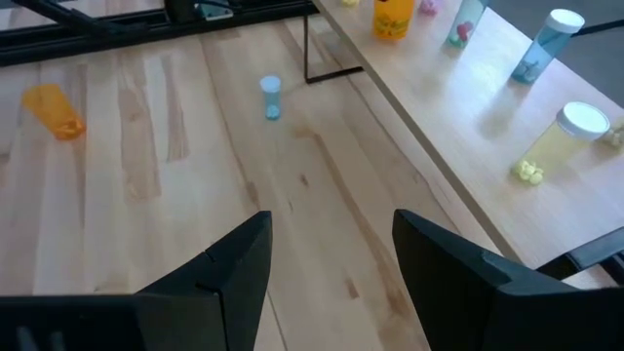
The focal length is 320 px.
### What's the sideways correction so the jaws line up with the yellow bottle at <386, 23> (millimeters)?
Right 68 mm.

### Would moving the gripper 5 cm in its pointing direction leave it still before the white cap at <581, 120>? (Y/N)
Y.

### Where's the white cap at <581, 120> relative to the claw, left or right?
Right.

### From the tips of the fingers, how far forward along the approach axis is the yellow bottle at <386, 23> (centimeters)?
26.4 cm.

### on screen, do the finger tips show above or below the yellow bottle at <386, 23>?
Below.

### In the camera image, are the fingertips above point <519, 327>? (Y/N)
Y.

